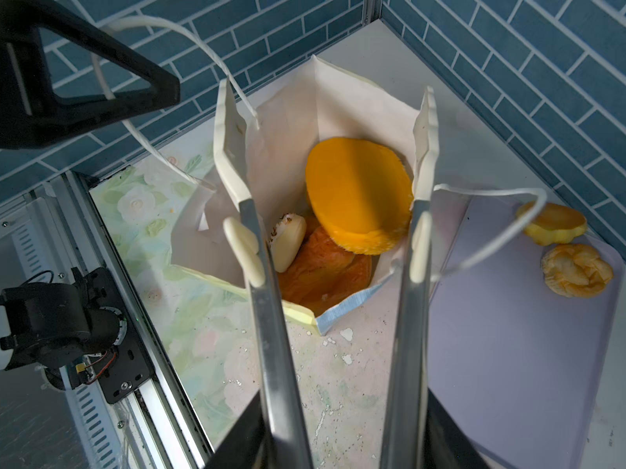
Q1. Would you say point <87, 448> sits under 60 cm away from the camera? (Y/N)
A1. Y

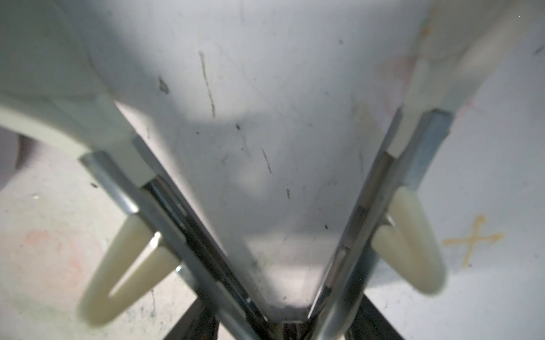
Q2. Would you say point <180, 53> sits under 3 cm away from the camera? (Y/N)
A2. N

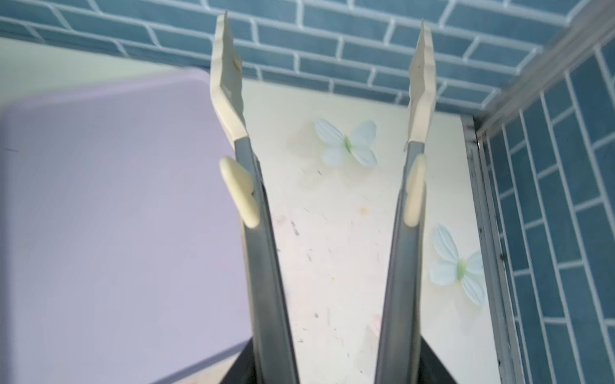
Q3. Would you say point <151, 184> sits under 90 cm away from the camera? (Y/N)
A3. Y

